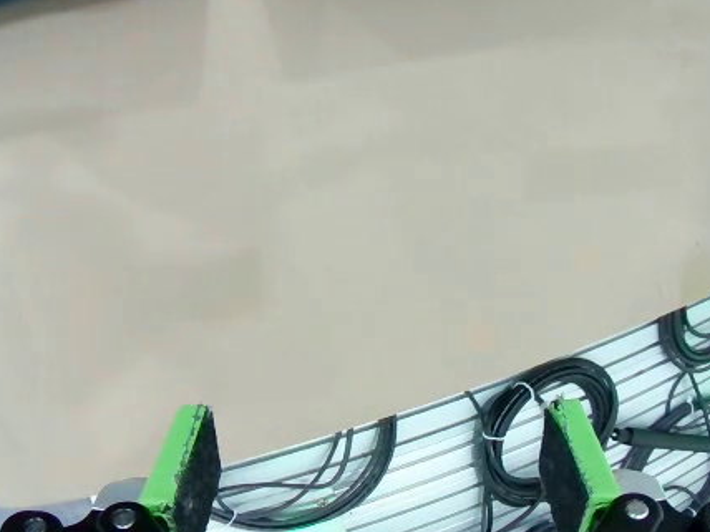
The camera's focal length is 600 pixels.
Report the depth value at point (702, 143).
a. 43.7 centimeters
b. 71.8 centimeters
a.
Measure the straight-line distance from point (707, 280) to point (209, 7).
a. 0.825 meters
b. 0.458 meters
b.
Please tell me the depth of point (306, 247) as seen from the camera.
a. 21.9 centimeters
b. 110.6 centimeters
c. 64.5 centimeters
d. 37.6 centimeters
d.
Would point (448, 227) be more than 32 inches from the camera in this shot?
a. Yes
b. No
b.
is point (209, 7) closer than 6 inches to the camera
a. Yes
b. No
b.
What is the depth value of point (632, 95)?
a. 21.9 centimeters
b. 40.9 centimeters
b.
